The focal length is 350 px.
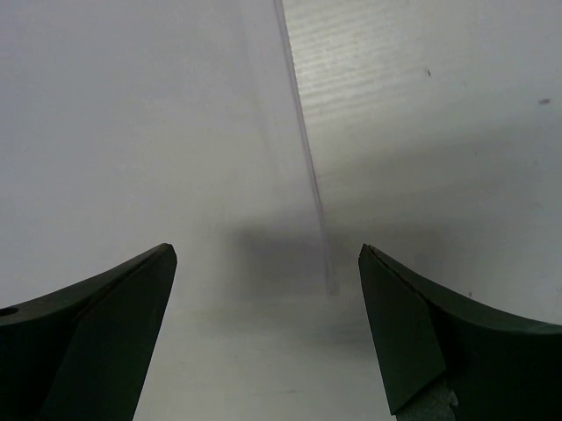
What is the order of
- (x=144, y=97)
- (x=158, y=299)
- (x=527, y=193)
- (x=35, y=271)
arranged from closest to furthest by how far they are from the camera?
1. (x=158, y=299)
2. (x=527, y=193)
3. (x=144, y=97)
4. (x=35, y=271)

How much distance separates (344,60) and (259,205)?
0.09 m

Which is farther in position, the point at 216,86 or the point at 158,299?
the point at 216,86

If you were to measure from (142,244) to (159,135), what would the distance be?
0.07 m

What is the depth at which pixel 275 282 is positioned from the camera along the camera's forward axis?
0.655ft

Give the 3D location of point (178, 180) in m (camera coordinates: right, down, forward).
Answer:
(-0.059, -0.020, 0.196)

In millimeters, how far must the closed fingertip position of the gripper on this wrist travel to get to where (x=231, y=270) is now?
61

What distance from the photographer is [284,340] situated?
209mm

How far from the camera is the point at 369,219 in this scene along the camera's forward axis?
0.18 m

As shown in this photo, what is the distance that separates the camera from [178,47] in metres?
0.18

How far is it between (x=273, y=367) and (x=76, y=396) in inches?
5.98

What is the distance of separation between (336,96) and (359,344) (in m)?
0.14

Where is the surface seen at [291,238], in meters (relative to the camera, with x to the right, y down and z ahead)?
(0.006, 0.012, 0.191)

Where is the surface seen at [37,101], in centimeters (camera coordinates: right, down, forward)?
(-14.5, -6.8, 20.2)

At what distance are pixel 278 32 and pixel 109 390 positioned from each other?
16.2 cm

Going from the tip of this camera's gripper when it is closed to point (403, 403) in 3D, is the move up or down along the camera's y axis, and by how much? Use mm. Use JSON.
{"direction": "down", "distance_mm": 38}

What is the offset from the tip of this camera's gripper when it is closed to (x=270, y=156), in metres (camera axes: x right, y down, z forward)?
(0.000, -0.048, 0.032)

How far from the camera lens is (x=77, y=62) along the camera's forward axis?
0.19m

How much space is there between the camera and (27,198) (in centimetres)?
22.1

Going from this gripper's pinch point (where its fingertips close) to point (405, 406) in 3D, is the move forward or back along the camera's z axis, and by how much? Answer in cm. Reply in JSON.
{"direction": "back", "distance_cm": 5.2}

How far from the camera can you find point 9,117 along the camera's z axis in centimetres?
20.8

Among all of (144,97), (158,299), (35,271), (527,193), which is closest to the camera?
(158,299)

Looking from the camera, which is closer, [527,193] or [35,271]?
[527,193]

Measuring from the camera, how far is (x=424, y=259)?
17.8 cm

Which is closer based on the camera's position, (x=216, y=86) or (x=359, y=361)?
(x=216, y=86)

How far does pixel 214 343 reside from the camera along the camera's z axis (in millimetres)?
220

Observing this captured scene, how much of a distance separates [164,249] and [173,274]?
1.7cm
